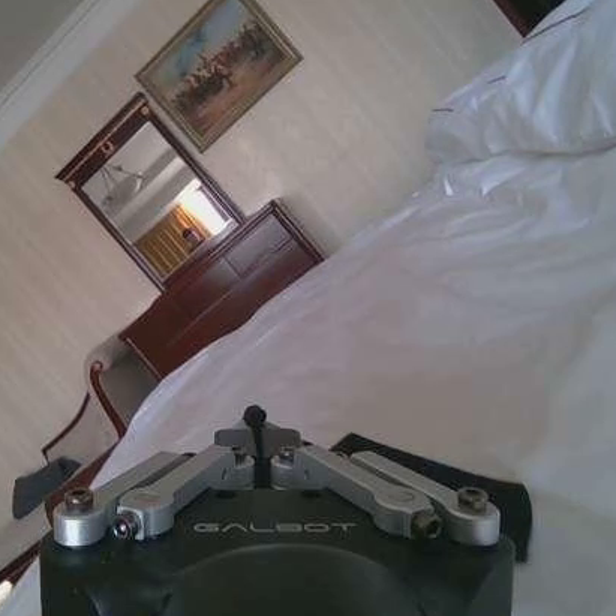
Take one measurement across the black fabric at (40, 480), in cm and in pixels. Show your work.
True size ≈ 46.0 cm
Endpoints: (12, 506), (66, 457)
Apparent size = √((66 − 12)² + (506 − 457)²) = 73 px
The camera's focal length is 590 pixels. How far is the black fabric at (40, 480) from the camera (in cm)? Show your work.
Distance = focal length × true size / apparent size = 590 × 46.0 / 73 = 371.8 cm
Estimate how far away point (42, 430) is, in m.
4.044
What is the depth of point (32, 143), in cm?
367.3
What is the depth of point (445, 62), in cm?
322.2
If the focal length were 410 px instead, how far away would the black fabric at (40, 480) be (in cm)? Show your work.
Distance = focal length × true size / apparent size = 410 × 46.0 / 73 = 258.4 cm
